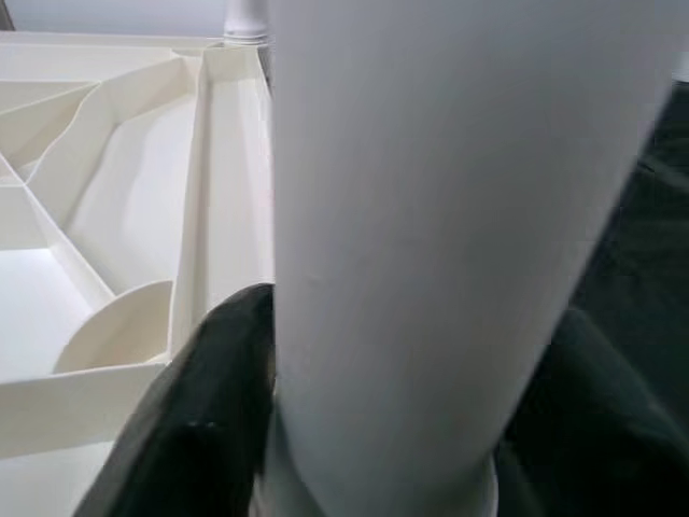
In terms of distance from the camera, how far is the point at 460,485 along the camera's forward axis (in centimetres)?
6.0

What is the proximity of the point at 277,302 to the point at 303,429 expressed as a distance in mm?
18

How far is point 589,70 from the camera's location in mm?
41

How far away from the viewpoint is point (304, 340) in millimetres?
55

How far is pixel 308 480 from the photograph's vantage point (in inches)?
2.52

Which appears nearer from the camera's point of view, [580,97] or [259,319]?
[580,97]

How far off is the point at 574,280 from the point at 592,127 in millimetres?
20

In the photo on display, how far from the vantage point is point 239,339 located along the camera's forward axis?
0.07 metres

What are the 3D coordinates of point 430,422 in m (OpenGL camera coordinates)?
(0.011, -0.021, -0.054)

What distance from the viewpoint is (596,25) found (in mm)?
39

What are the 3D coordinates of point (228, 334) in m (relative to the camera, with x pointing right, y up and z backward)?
(-0.018, -0.012, -0.066)

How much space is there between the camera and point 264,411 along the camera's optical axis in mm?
65

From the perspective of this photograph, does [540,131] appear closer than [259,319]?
Yes

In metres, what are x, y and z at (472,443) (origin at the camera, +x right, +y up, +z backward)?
(0.017, -0.025, -0.057)

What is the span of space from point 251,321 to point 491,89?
4.8 cm

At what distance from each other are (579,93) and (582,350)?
0.117 feet

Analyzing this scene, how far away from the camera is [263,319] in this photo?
71 mm

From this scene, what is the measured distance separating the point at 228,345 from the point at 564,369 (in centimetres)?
4.7

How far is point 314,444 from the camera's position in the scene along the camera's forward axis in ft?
0.20
